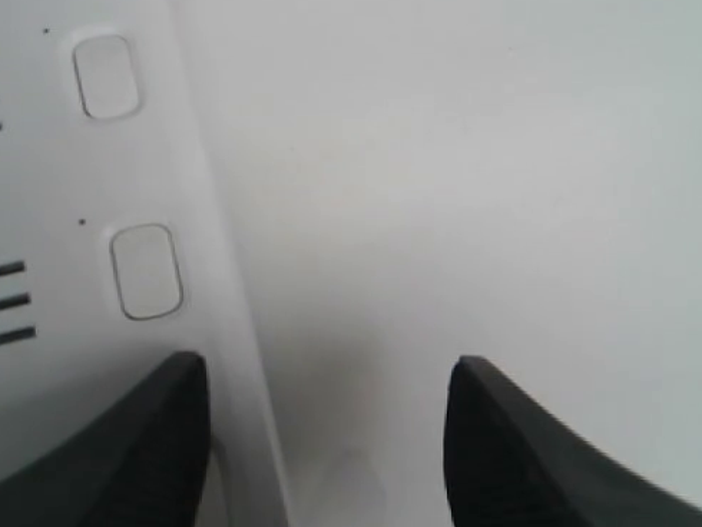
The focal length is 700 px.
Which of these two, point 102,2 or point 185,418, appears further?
point 102,2

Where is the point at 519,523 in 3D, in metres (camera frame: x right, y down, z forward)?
(0.020, 0.031, 0.087)

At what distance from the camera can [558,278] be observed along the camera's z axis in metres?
0.169

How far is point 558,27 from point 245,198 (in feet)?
0.299

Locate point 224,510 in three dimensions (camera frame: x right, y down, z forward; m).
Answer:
(-0.022, 0.043, 0.124)

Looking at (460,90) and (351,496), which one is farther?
(460,90)

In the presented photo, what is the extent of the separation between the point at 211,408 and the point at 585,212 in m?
0.101

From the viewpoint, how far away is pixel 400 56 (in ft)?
0.575

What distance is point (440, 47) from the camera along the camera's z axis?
0.580ft

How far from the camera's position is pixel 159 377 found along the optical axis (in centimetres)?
10.5

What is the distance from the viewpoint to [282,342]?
0.503ft

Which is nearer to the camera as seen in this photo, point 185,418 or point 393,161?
point 185,418

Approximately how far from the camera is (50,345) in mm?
123

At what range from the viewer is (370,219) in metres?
0.165

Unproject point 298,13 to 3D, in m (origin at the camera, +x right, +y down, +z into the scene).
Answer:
(-0.013, -0.062, 0.172)

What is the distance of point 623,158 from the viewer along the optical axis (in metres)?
0.176

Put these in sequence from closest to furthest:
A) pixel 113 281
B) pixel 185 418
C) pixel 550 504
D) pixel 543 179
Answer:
pixel 550 504 → pixel 185 418 → pixel 113 281 → pixel 543 179

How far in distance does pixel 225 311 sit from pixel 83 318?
0.026 metres

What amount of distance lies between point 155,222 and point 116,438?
55mm

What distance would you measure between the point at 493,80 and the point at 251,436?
0.344 ft

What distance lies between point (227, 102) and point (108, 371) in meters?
0.071

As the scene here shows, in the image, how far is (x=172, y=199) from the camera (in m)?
0.133

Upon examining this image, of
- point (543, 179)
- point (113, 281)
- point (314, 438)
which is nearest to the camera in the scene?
point (113, 281)
